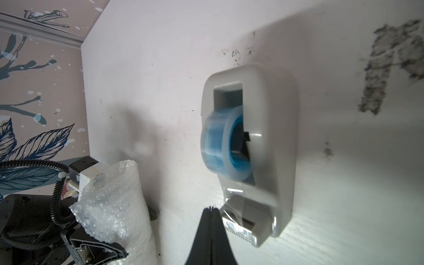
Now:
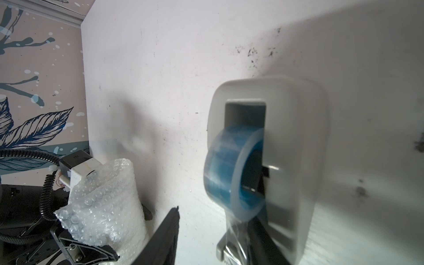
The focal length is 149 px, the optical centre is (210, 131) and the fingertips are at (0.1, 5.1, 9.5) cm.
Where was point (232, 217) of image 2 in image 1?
[228, 179]
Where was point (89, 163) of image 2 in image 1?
[97, 167]
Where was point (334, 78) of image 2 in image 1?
[298, 65]
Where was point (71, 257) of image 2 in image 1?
[81, 259]
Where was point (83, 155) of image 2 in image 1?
[90, 160]
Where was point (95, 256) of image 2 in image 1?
[104, 257]
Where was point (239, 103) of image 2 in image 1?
[224, 89]
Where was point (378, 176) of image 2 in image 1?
[338, 136]
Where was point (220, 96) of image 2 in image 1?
[209, 85]
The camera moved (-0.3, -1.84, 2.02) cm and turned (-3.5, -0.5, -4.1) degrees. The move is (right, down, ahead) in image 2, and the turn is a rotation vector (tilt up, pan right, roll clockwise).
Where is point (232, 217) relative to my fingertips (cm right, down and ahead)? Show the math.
Match in image 1: (228, 179)
Lens distortion: small
Corrected for the turn = (228, 179) rotated by (3.5, 0.5, 4.1) degrees = (226, 170)
Disparity in y = 170 - 217 = -47 px
Pixels from centre = 170 - 131 = 39 px
Depth = (focal length * move down - pixels from centre * move ahead) / disparity = (149 * (-1.84) - 39 * 2.02) / (-47) = (-274.16 - 78.78) / (-47) = -352.94 / (-47) = 7.5 cm
Right of the camera: about 1.1 cm
Down from the camera: about 4.1 cm
From the fingertips = (right, down, depth) - fingertips = (1.1, 4.1, 7.5) - (0.1, 5.1, 9.5) = (1.0, -1.0, -2.0) cm
Would closing now pinch that exact spot? no
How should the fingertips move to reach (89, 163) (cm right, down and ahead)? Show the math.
Match in image 1: (97, 167)
Lens distortion: small
Corrected for the turn = (97, 167) rotated by (3.5, 0.5, 4.1) degrees = (98, 149)
Disparity in y = 149 - 163 = -14 px
Pixels from centre = 149 - 131 = 18 px
Depth = (focal length * move down - pixels from centre * move ahead) / disparity = (149 * (-1.84) - 18 * 2.02) / (-14) = (-274.16 - 36.36) / (-14) = -310.52 / (-14) = 22.2 cm
Right of the camera: about -18.1 cm
Down from the camera: about 4.5 cm
From the fingertips = (right, down, depth) - fingertips = (-18.1, 4.5, 22.2) - (0.1, 5.1, 9.5) = (-18.2, -0.6, 12.7) cm
Would closing now pinch that exact spot? no
